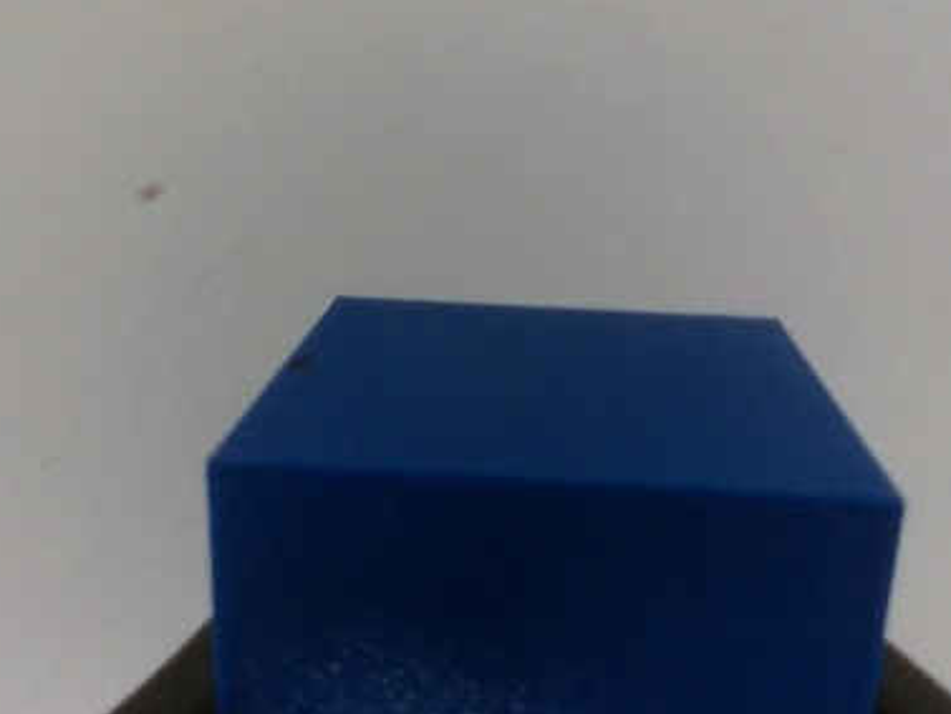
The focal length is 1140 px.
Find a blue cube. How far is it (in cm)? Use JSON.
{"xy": [556, 503], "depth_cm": 8.1}
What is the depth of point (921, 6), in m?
0.228
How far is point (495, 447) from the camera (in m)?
0.087
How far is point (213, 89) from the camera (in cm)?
23.7
